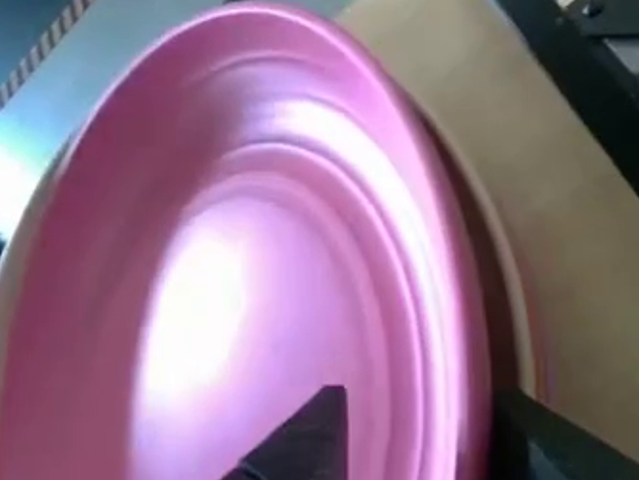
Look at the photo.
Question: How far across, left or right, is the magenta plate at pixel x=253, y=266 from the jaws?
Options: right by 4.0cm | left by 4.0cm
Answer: left by 4.0cm

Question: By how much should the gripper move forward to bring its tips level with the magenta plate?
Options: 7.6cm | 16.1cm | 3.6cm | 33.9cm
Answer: 7.6cm

